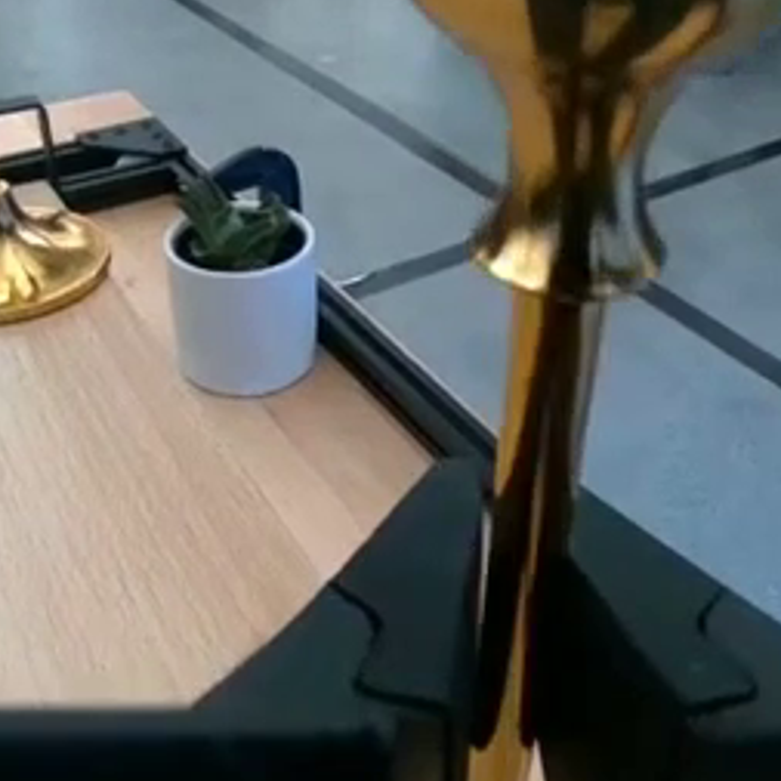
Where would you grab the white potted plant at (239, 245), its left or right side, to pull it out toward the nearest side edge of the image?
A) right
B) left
B

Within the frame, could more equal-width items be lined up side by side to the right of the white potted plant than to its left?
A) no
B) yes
B

